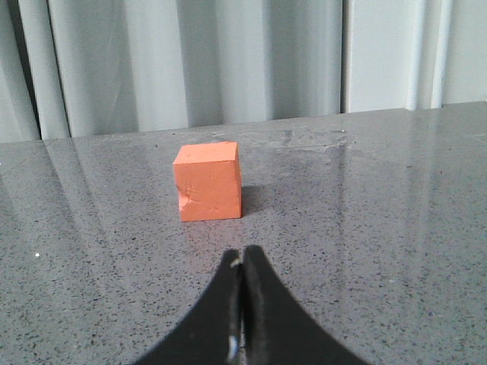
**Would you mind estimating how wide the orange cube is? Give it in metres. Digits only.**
0.062

